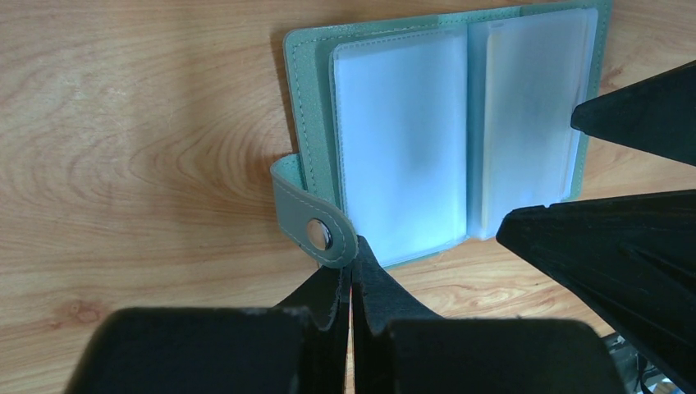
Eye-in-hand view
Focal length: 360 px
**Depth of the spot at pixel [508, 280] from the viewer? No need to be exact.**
214 millimeters.

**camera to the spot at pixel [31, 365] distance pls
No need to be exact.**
119 millimeters.

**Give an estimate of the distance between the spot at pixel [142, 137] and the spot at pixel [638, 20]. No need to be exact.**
238 millimeters.

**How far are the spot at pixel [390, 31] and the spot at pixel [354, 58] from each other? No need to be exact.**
20 millimeters.

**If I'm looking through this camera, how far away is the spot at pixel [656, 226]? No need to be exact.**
85 millimeters.

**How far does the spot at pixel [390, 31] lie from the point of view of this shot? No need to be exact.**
126 millimeters.

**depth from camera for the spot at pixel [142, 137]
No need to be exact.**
109 millimeters.

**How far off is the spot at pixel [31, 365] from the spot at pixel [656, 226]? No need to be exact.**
192 millimeters.

